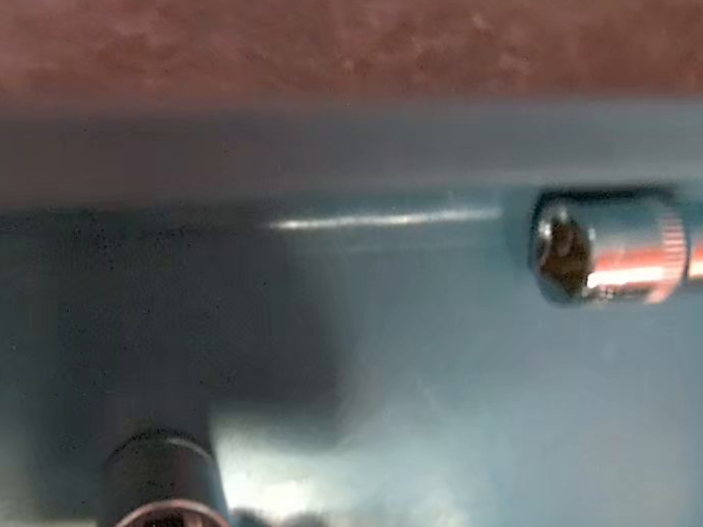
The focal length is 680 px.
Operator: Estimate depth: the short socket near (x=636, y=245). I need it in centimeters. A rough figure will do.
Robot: 11 centimeters
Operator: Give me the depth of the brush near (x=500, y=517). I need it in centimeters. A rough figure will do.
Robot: not found
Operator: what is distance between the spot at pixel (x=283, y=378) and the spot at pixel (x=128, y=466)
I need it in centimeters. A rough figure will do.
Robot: 3 centimeters
